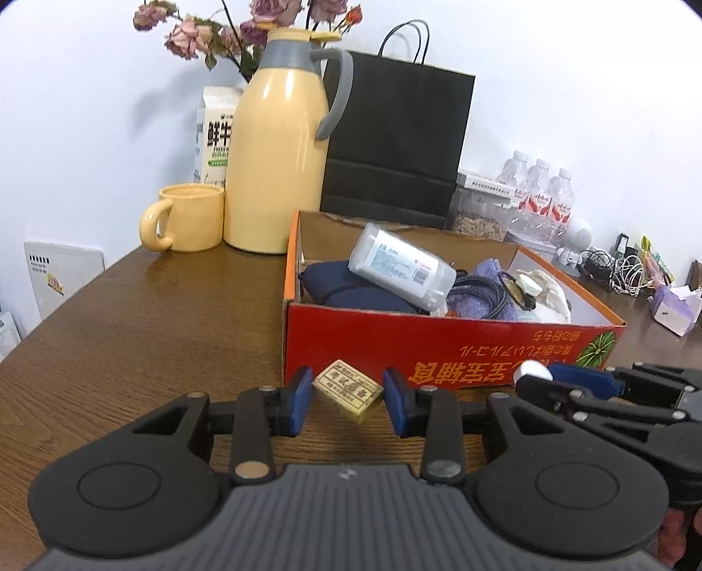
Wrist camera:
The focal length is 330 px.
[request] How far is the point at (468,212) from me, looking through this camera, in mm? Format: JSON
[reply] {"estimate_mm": 544}
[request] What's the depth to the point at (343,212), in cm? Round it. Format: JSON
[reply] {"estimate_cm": 55}
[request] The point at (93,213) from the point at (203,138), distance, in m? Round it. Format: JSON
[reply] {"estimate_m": 0.51}
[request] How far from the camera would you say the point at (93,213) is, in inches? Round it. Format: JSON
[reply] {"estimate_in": 26}
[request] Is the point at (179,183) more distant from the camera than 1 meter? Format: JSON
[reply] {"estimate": false}
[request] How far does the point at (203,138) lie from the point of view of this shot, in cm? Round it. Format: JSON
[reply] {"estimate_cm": 43}
